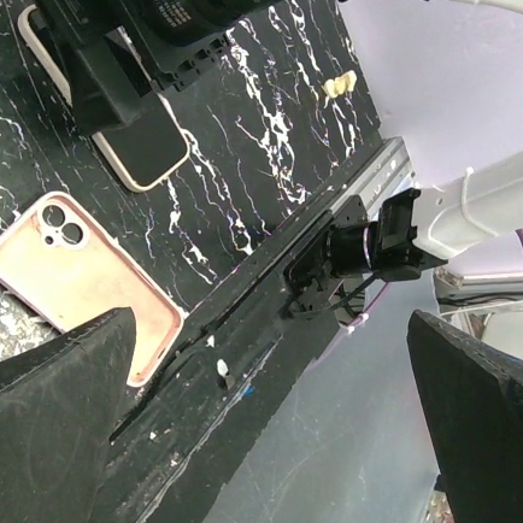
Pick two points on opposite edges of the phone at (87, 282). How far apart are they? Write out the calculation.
Real span ≈ 15.1 cm
Edge pixels: (15, 223), (168, 348)
Apparent span = √((168 - 15)² + (348 - 223)²) = 198 px
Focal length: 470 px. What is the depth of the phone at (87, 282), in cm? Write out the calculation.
Distance = focal length · real span / apparent span = 470 · 15.1 / 198 = 35.8 cm
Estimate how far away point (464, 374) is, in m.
0.106
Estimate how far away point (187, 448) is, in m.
0.410
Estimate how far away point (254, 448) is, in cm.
46.8
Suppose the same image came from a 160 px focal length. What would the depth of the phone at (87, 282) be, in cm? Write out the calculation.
Distance = focal length · real span / apparent span = 160 · 15.1 / 198 = 12.2 cm
